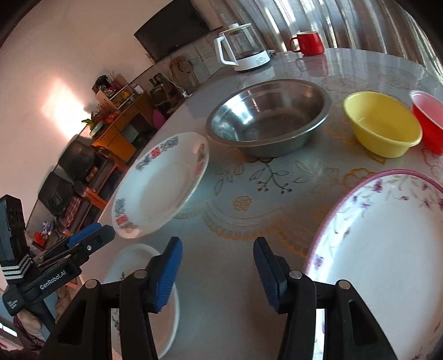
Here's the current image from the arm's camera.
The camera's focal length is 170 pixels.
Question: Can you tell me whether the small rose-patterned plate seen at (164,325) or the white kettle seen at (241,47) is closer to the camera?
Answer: Closer: the small rose-patterned plate

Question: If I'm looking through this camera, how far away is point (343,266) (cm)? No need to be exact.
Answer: Roughly 10 cm.

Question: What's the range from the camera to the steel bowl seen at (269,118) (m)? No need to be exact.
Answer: The camera is 0.26 m from the steel bowl seen at (269,118).

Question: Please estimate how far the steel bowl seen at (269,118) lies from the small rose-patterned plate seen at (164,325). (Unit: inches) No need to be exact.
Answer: approx 12 in

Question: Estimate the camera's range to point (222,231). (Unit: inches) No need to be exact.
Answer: 7 in, roughly.

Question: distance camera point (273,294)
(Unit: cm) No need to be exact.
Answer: It's about 7 cm away.

